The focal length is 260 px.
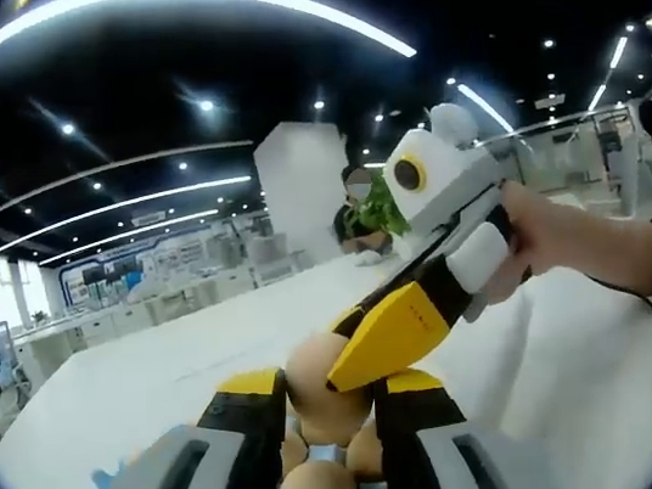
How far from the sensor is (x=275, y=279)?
2.876 meters

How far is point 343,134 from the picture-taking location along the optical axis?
438.2cm

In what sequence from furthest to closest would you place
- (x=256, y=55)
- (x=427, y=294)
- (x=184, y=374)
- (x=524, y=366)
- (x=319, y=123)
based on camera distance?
(x=319, y=123), (x=256, y=55), (x=184, y=374), (x=524, y=366), (x=427, y=294)

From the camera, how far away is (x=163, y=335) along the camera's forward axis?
2.111 feet

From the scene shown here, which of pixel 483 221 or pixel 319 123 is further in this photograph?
pixel 319 123

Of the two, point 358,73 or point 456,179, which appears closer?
point 456,179

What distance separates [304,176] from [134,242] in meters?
4.332

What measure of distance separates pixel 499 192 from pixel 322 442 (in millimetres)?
189

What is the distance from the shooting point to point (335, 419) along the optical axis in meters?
0.091

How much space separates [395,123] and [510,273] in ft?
16.272

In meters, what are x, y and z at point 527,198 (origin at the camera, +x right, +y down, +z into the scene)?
(0.138, -0.032, 0.135)

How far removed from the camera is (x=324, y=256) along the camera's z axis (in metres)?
3.466

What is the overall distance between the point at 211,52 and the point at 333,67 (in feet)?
5.030

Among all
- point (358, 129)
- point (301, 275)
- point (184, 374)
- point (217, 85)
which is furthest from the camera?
point (358, 129)

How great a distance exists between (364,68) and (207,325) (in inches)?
136.38

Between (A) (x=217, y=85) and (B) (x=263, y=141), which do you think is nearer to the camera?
(A) (x=217, y=85)

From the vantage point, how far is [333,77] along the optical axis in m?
2.911

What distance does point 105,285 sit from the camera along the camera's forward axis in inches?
150.62

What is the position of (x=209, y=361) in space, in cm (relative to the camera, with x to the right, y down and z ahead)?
(-21.0, 21.2, 39.9)

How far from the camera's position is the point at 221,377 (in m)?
0.330

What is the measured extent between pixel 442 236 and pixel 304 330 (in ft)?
1.174

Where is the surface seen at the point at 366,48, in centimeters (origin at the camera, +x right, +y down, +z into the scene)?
(49.7, -237.5, 243.3)

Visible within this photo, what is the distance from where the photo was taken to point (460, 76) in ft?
9.888
